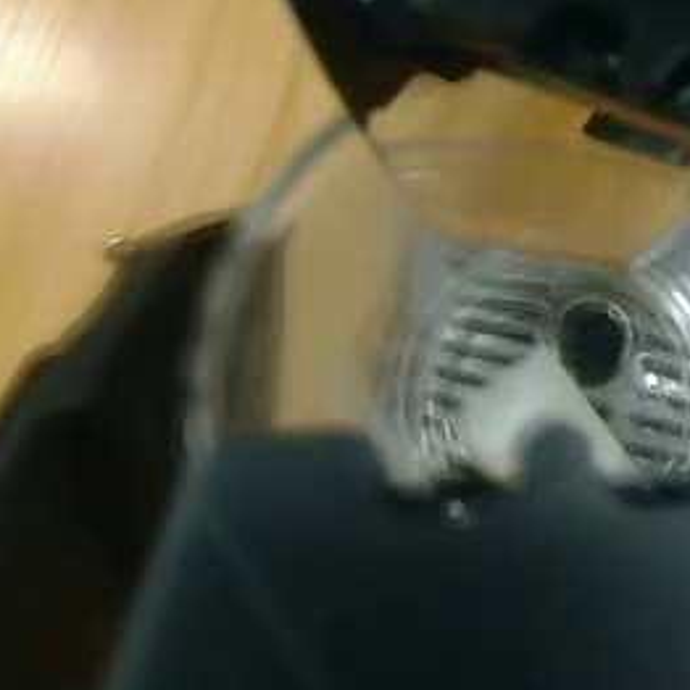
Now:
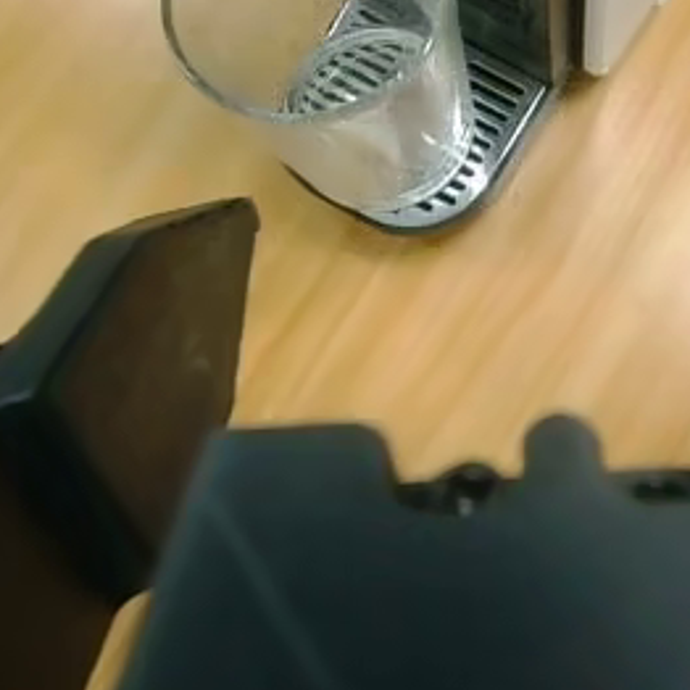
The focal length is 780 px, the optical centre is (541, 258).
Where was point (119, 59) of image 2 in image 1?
hidden
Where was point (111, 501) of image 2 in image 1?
on the gripper
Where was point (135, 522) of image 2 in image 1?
on the gripper
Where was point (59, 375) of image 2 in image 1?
on the gripper
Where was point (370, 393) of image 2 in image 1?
out of view
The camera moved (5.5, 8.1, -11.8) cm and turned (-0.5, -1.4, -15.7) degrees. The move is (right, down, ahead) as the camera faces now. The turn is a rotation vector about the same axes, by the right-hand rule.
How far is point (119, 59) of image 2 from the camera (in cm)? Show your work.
In image 1: hidden, so can't triangulate
Estimated depth: about 31.5 cm
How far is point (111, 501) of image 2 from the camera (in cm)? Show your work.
In image 1: it moves with the camera, so can't triangulate
Estimated depth: about 8.3 cm
